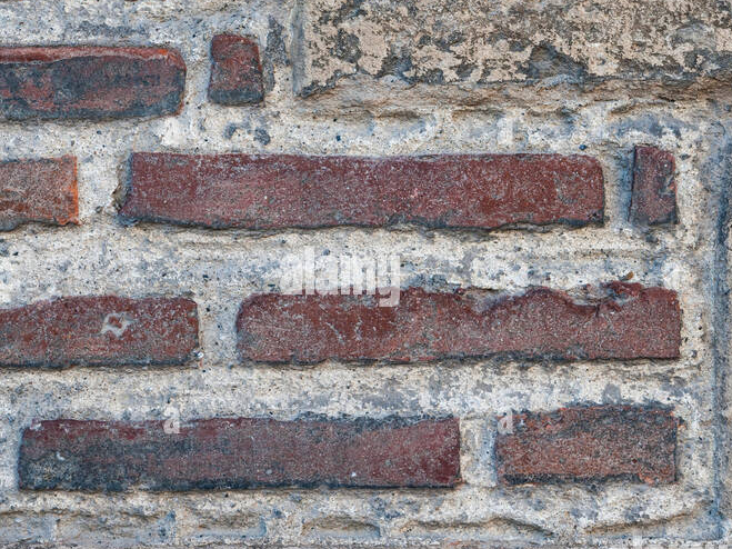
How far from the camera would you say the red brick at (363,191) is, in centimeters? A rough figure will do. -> 77 cm.
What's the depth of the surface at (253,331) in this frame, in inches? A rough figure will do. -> 30 in.
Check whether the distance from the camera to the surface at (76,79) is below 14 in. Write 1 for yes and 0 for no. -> 0
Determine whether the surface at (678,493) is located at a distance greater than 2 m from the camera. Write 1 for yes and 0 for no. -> 0
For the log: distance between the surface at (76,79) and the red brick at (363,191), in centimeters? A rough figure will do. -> 18 cm.
